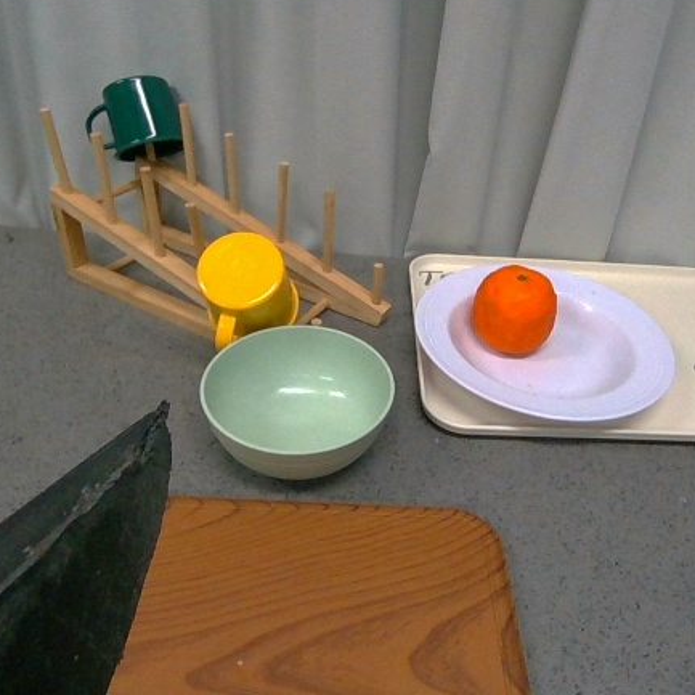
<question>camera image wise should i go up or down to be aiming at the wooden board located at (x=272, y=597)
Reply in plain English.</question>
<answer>Shift down.</answer>
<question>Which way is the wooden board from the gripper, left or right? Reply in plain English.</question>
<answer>Should be left.</answer>
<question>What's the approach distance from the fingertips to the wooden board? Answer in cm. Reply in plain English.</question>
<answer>About 16.4 cm along the axis.</answer>
